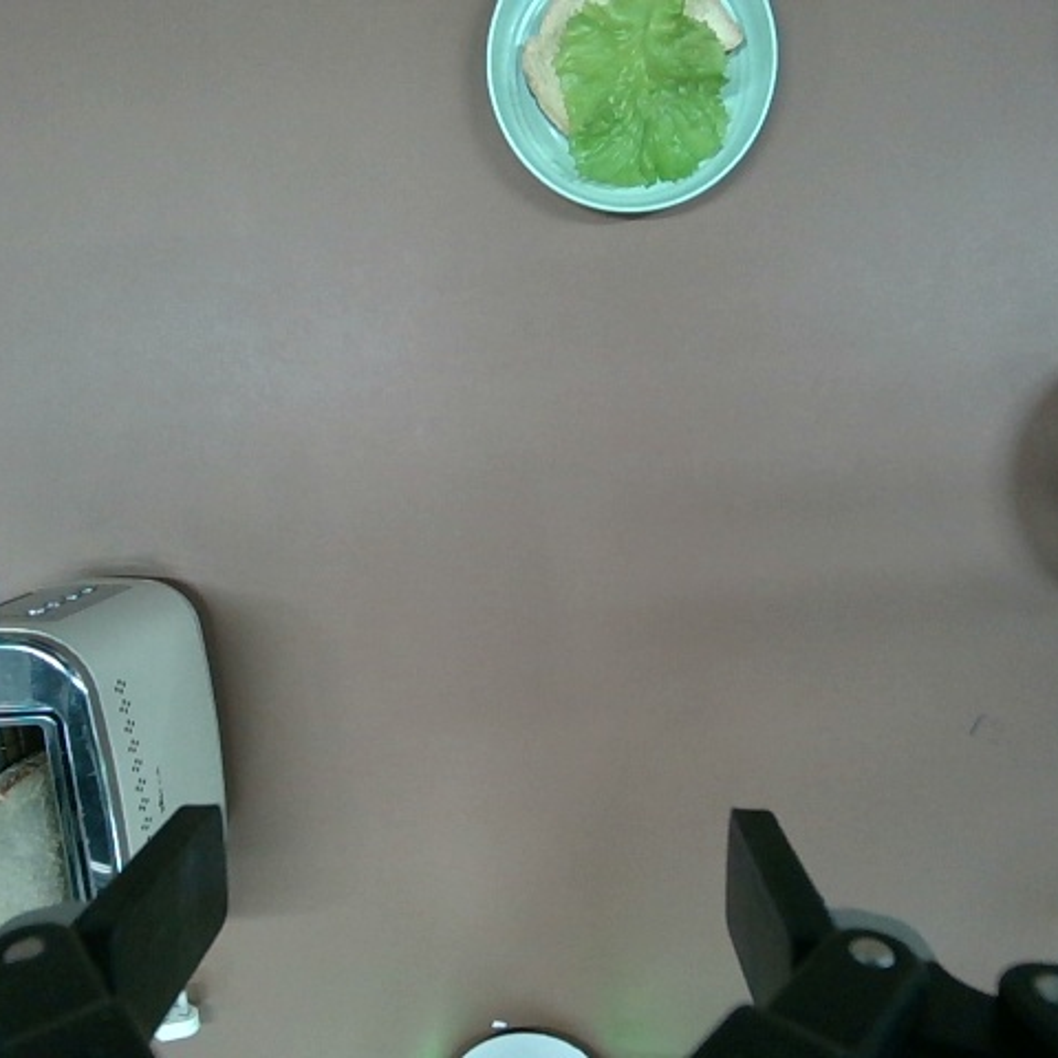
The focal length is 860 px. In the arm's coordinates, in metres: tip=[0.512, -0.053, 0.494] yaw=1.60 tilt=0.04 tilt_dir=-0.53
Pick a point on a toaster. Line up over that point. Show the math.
Toaster: pixel (84, 673)
Going straight down, the gripper lands at: (528, 543)
Offset right in the picture ≈ -0.259 m
Offset up in the picture ≈ -0.050 m
Picture right, in the arm's axes = (cos(yaw), sin(yaw)) = (cos(1.60), sin(1.60)) = (-0.029, 1.000)
Picture up, in the arm's axes = (-sin(yaw), cos(yaw)) = (-1.000, -0.029)
Move = offset right · picture right + offset up · picture up = -0.259 · (-0.029, 1.000) + (-0.050) · (-1.000, -0.029) = (0.058, -0.258) m
New position = tip + move = (0.512, -0.053) + (0.058, -0.258) = (0.570, -0.311) m
Distance to move = √(0.058² + (-0.258)²) = 0.264 m
Already lined up (within 0.02 m)? 0.264 ≥ 0.02, so no
